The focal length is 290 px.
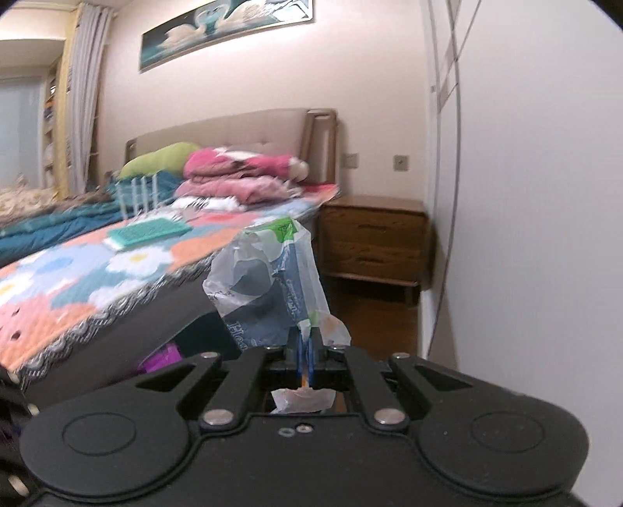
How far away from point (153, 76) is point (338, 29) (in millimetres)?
1400

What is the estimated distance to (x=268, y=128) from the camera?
1482 mm

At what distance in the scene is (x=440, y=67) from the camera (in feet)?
3.268

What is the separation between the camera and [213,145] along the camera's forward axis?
1599mm

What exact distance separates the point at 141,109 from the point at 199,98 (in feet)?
1.985

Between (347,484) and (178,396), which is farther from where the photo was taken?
(178,396)

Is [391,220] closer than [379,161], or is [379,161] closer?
[391,220]

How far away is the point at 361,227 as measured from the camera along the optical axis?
1240 millimetres

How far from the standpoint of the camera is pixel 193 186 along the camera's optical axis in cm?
110.5

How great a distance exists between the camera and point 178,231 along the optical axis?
728 mm

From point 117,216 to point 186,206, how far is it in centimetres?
28.9

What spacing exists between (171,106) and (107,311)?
1.862 meters

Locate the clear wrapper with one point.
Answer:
[269, 289]

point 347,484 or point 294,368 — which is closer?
point 347,484

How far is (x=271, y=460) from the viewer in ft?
0.142

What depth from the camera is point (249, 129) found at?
1.520 metres

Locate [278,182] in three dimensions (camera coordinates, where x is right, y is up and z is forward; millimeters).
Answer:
(-104, 325, 1179)

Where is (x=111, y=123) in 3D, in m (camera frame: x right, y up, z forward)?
(-1.677, 1.199, 1.919)
